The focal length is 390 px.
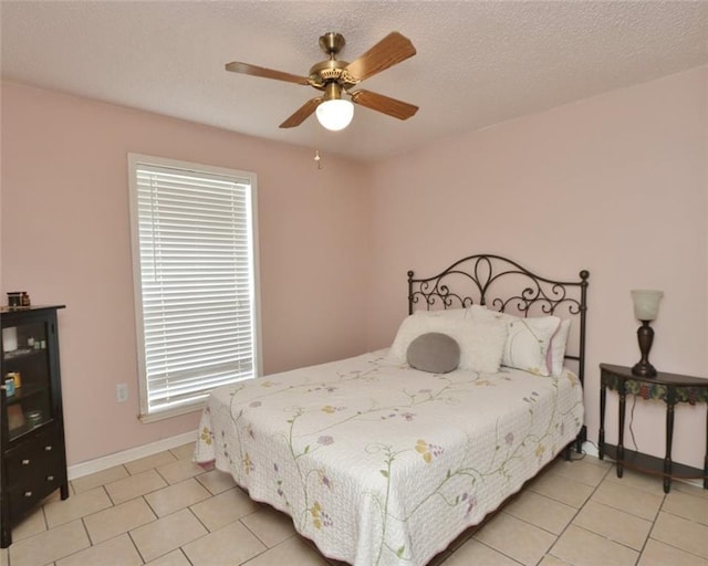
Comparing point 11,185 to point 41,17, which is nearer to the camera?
point 41,17

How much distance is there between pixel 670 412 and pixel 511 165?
196cm

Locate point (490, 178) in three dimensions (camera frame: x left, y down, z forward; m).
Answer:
(-1.12, -0.86, 3.21)

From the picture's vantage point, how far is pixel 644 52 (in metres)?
2.07

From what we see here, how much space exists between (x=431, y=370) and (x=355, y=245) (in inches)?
74.6

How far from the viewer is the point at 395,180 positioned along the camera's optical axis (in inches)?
157

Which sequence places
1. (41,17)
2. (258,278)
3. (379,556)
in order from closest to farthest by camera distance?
(379,556) → (41,17) → (258,278)

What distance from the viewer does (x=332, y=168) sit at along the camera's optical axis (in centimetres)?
396

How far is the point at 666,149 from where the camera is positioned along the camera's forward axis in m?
2.38

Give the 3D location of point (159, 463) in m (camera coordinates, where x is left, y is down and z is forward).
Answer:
(1.37, 1.27, 2.74)

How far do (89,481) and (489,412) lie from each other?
2533 millimetres

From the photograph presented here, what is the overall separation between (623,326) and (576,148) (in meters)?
1.26

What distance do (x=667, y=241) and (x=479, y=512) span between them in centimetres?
197

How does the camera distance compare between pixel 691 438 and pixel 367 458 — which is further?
pixel 691 438

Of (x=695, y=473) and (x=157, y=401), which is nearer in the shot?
(x=695, y=473)

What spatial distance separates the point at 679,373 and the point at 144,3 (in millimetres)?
3428

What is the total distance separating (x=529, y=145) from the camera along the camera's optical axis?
9.73 ft

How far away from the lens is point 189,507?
222cm

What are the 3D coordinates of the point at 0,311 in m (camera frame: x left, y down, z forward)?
(1.80, 0.14, 1.99)

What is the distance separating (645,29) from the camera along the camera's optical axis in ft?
6.11

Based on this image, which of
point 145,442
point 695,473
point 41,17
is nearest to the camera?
point 41,17

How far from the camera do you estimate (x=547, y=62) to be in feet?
7.08

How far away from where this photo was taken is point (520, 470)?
2090mm
